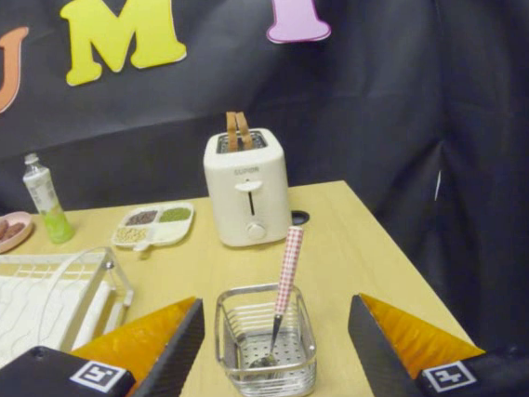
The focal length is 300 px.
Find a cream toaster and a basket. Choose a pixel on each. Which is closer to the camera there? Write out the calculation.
Cream toaster: at (245, 172), depth ≈ 42.2 cm
Basket: at (295, 367), depth ≈ 17.8 cm
Depths: 17.8 < 42.2
Closer: basket
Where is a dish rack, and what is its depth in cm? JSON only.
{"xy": [55, 302], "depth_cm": 31.8}
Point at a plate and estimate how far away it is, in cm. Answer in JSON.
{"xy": [138, 221], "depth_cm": 55.8}
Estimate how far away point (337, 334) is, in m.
0.282
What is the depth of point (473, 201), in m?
0.671
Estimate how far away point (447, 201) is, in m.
0.799
